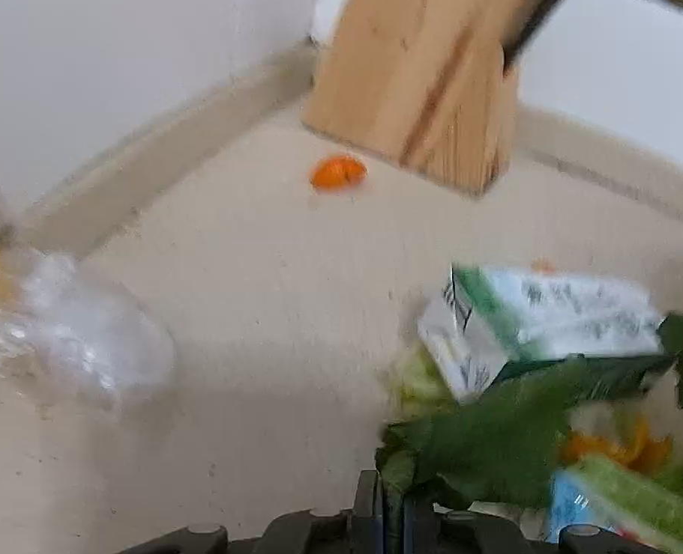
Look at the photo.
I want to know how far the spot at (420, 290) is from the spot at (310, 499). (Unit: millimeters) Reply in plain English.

roughly 142 mm

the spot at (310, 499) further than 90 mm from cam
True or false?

True

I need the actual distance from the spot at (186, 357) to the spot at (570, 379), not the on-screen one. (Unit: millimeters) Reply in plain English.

roughly 174 mm

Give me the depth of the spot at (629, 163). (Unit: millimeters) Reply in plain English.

About 428 mm from the camera.

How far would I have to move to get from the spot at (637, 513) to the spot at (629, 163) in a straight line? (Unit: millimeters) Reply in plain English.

I'd say 354 mm.

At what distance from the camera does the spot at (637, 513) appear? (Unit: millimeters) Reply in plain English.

It's 160 mm away.

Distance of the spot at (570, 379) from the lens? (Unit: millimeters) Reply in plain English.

Its depth is about 168 mm.

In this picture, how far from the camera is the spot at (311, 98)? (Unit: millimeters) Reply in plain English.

About 423 mm from the camera.

